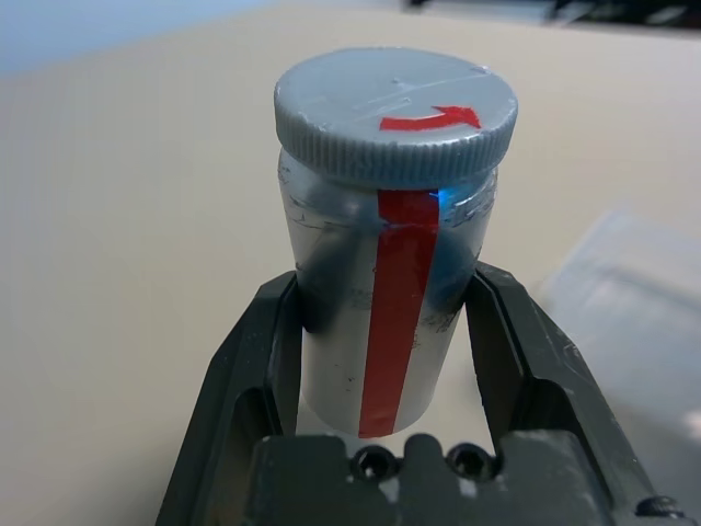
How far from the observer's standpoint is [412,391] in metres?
0.122

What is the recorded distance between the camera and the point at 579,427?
0.225ft

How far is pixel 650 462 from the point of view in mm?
178

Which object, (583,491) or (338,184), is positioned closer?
(583,491)

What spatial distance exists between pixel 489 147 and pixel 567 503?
5.5 centimetres

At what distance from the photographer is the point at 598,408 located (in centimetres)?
7.2

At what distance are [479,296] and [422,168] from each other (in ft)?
0.151

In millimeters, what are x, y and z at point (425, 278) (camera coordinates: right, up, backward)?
(16, -3, -94)

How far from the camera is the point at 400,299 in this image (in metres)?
0.097

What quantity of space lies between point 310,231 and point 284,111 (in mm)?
25

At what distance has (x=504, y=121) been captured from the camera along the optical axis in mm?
78

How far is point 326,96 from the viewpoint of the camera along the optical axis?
0.082 metres

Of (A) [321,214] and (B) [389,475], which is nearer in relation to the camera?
(B) [389,475]

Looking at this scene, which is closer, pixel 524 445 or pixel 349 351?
pixel 524 445

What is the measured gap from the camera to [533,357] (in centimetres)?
8.1

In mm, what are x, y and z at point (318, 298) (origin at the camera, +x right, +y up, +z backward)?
(-9, -8, -105)

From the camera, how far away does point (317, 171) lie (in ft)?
0.263

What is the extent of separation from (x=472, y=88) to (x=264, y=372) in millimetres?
69

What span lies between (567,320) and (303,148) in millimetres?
213

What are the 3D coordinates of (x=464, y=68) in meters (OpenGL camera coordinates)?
(0.023, 0.041, -0.091)

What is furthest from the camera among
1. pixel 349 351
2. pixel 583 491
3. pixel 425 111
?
pixel 349 351

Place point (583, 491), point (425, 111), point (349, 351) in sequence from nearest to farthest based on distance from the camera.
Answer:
point (583, 491) < point (425, 111) < point (349, 351)
